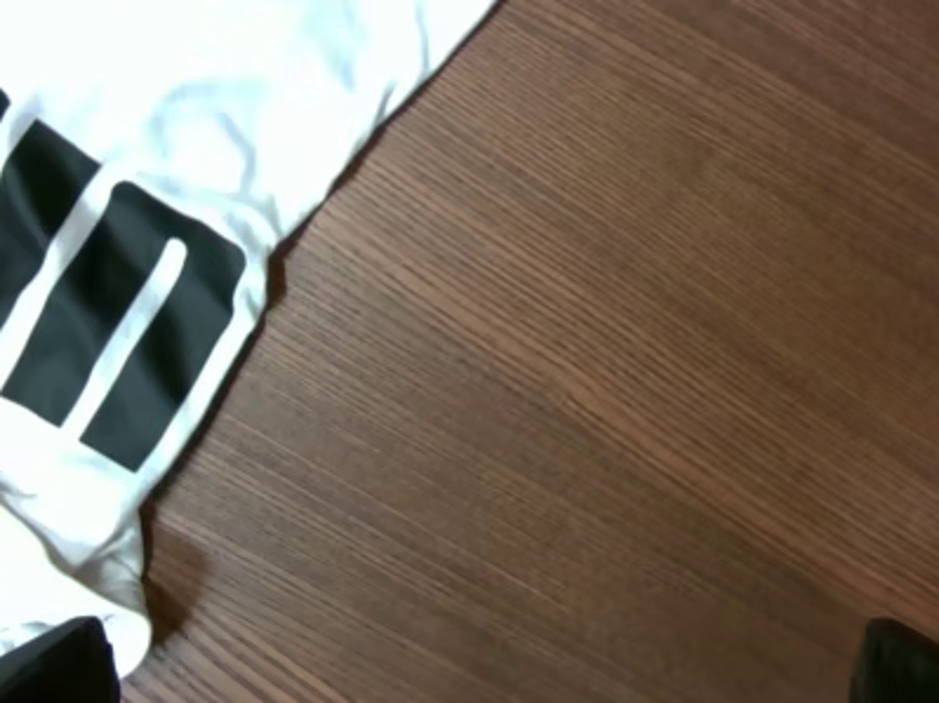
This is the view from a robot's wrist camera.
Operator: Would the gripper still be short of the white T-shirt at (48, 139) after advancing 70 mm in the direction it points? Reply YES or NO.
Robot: YES
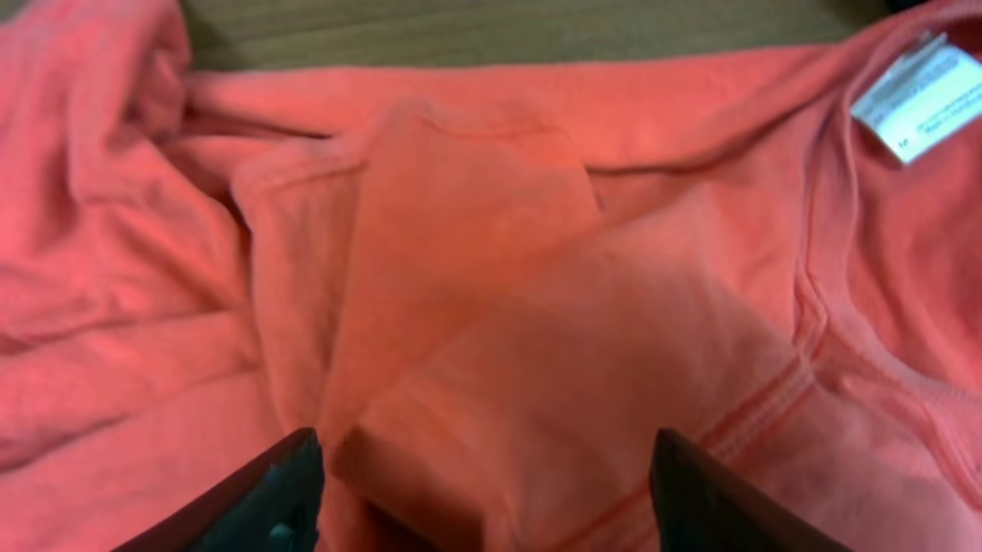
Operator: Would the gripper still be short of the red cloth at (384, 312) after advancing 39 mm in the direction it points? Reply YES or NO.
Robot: YES
